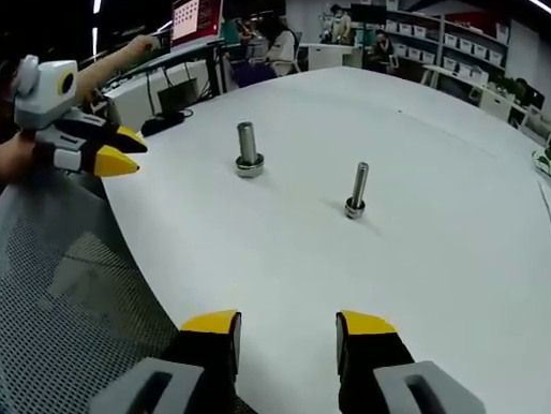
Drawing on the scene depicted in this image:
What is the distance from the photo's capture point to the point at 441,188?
0.250m

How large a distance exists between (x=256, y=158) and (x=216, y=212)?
0.295 feet

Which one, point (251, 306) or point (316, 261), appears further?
point (316, 261)

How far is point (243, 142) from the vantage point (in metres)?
0.261

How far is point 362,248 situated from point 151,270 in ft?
0.679

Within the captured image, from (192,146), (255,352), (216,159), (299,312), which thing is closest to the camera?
(255,352)

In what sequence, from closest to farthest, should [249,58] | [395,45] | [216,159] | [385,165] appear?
[385,165] → [216,159] → [249,58] → [395,45]

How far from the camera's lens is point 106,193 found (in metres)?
0.308

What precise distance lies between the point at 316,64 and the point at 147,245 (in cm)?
398.8

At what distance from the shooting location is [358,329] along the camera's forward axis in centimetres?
8.4

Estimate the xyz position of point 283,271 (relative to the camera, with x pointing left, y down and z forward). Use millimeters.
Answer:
(-7, 55, 187)

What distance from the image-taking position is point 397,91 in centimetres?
61.8

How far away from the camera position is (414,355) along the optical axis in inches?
4.64

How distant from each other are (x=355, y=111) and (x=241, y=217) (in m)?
0.384

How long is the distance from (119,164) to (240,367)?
0.700 ft

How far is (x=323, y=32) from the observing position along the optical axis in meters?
3.930

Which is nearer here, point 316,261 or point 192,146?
point 316,261

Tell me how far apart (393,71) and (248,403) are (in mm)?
5676

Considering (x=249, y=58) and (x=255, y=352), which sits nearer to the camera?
(x=255, y=352)

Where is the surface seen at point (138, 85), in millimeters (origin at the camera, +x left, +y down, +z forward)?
(1332, -1197, 1668)

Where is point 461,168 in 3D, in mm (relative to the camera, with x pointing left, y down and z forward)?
(-314, -68, 282)

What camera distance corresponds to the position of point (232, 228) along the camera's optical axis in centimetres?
22.8

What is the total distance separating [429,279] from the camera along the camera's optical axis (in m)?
0.162
